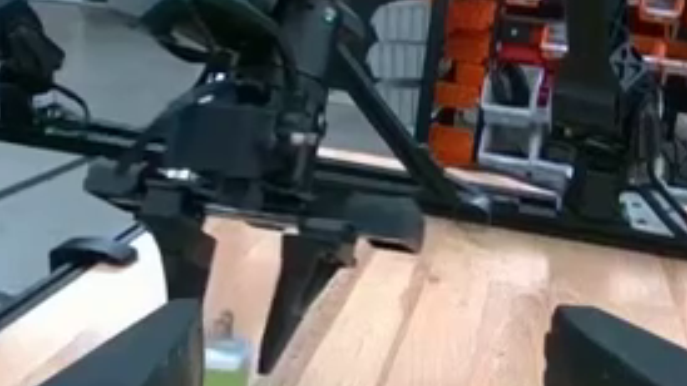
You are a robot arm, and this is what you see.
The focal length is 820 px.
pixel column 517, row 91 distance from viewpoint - 254 centimeters.
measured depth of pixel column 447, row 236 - 75 centimeters.
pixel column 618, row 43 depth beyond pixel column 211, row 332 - 17 centimeters.
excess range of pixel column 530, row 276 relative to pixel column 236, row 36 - 27 centimeters.
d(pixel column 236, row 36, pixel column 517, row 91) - 222 centimeters.
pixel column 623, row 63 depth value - 71 centimeters.
